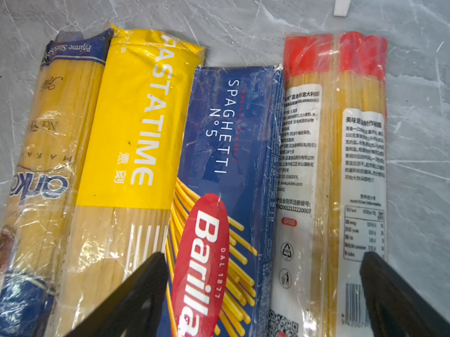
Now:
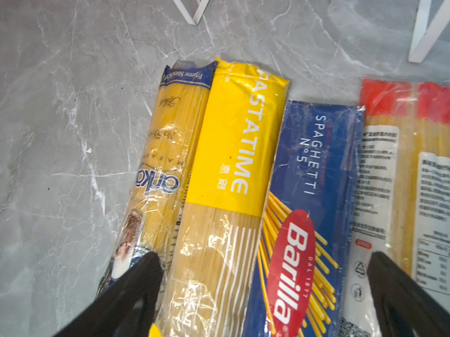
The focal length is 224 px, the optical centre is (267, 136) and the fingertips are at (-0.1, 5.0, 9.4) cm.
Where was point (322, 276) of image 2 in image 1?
[239, 268]
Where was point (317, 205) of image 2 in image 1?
[230, 185]
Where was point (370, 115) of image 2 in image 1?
[293, 76]
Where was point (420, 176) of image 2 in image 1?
[344, 135]
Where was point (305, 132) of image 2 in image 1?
[215, 101]
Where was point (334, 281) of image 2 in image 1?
[254, 271]
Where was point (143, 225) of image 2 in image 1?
[18, 244]
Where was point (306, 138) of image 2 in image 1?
[217, 108]
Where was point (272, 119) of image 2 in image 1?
[182, 92]
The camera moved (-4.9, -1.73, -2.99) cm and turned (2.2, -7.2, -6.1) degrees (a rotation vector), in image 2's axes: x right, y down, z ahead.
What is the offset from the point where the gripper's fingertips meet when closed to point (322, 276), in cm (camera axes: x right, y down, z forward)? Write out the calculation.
Match in image 1: (239, 268)
Lens distortion: small
Corrected for the turn = (239, 268) rotated by (-2.2, 7.2, 6.1) degrees = (252, 276)
Parallax in x = 252 - 322 = -70 px
Pixels from centre = 252 - 267 = -15 px
Depth = (focal length · move right - pixels from centre · move ahead) / parallax = (224 · (-4.9) - (-15) · (-2.99)) / (-70) = (-1097.6 - 44.85) / (-70) = -1142.45 / (-70) = 16.3 cm
Right of the camera ≈ 4.1 cm
Down from the camera ≈ 9.6 cm
Offset = (right, down, depth) - fingertips = (4.1, 9.6, 16.3) - (-0.1, 5.0, 9.4) = (4.2, 4.6, 6.9) cm
Would the fingertips close on that exact spot? no
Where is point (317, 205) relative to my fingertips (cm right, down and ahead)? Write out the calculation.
Match in image 1: (230, 185)
Lens distortion: small
Corrected for the turn = (230, 185) rotated by (-2.2, 7.2, 6.1) degrees = (253, 191)
Parallax in x = 253 - 317 = -64 px
Pixels from centre = 253 - 267 = -14 px
Depth = (focal length · move right - pixels from centre · move ahead) / parallax = (224 · (-4.9) - (-14) · (-2.99)) / (-64) = (-1097.6 - 41.86) / (-64) = -1139.46 / (-64) = 17.8 cm
Right of the camera ≈ 4.0 cm
Down from the camera ≈ 5.2 cm
Offset = (right, down, depth) - fingertips = (4.0, 5.2, 17.8) - (-0.1, 5.0, 9.4) = (4.1, 0.2, 8.4) cm
Would the fingertips close on that exact spot? no
